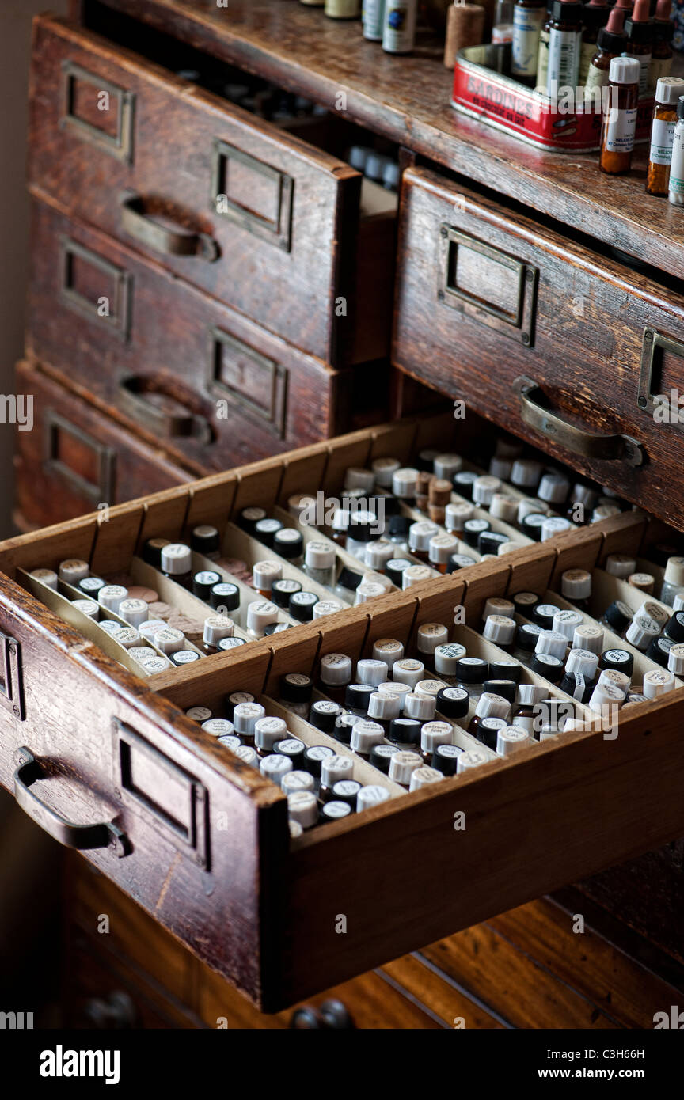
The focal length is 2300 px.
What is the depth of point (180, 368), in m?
1.507
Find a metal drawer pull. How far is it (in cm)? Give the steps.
Location: (571, 431)
Edge pixels: (514, 386), (639, 465)
Span in the image = sqrt((639 - 514)^2 + (465 - 386)^2) = 148 px
Actual span ≈ 7.9 cm
Distance = focal length * actual span / span in the image = 2300 * 7.9 / 148 = 122.8 cm
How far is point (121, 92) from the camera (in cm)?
145.1
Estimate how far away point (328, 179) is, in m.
1.316
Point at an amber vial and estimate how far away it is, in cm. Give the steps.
Location: (621, 117)
Edge pixels: (613, 175), (627, 57)
Span in the image = sqrt((627 - 613)^2 + (175 - 57)^2) = 119 px
Actual span ≈ 6.3 cm
Distance = focal length * actual span / span in the image = 2300 * 6.3 / 119 = 121.8 cm
